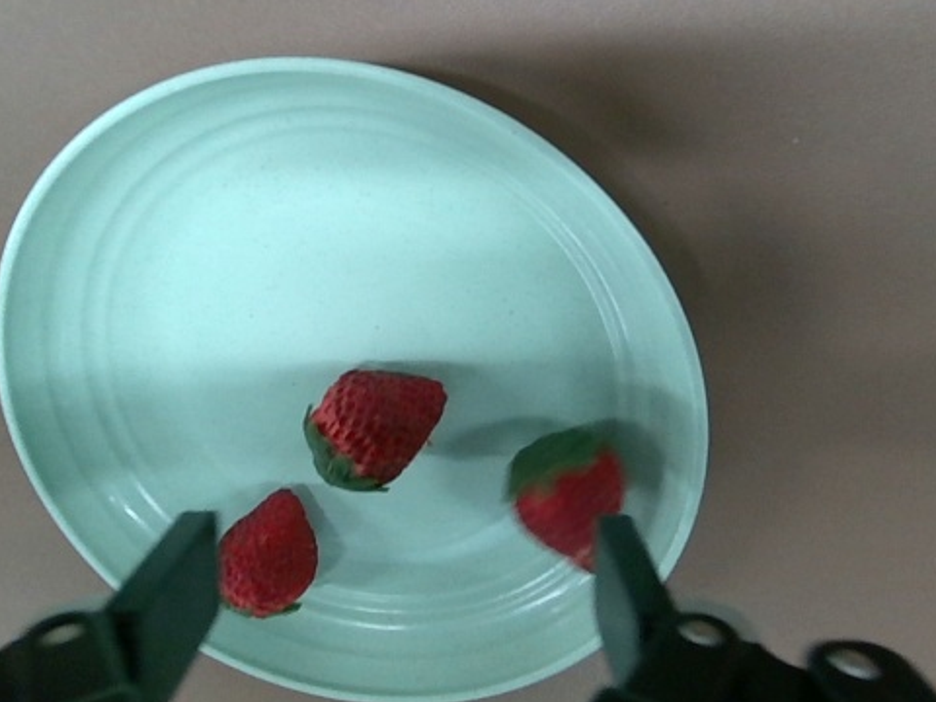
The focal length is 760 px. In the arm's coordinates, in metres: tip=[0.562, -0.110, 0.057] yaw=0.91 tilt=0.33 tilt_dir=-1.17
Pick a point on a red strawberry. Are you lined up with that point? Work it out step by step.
Red strawberry: at (377, 416)
Where the gripper would land: (447, 408)
Gap right in the picture: about -0.016 m
Gap up in the picture: about 0.007 m
Picture right, in the arm's axes = (cos(yaw), sin(yaw)) = (cos(0.91), sin(0.91)) = (0.614, 0.790)
Picture up, in the arm's axes = (-sin(yaw), cos(yaw)) = (-0.790, 0.614)
Move = gap right * picture right + gap up * picture up = -0.016 * (0.614, 0.790) + 0.007 * (-0.790, 0.614) = (-0.015, -0.008) m
New position = tip + move = (0.562, -0.110) + (-0.015, -0.008) = (0.547, -0.118) m
Length of the move = sqrt((-0.015)^2 + (-0.008)^2) = 0.017 m
Lined up (within 0.02 m)? 0.017 < 0.02, so yes
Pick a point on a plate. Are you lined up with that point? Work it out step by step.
Plate: at (273, 225)
Where the gripper would land: (447, 408)
Gap right in the picture: about -0.049 m
Gap up in the picture: about 0.050 m
Picture right, in the arm's axes = (cos(yaw), sin(yaw)) = (cos(0.91), sin(0.91)) = (0.614, 0.790)
Picture up, in the arm's axes = (-sin(yaw), cos(yaw)) = (-0.790, 0.614)
Move = gap right * picture right + gap up * picture up = -0.049 * (0.614, 0.790) + 0.050 * (-0.790, 0.614) = (-0.070, -0.008) m
New position = tip + move = (0.562, -0.110) + (-0.070, -0.008) = (0.492, -0.118) m
Length of the move = sqrt((-0.070)^2 + (-0.008)^2) = 0.070 m
Lined up (within 0.02 m)? 0.070 >= 0.02, so no
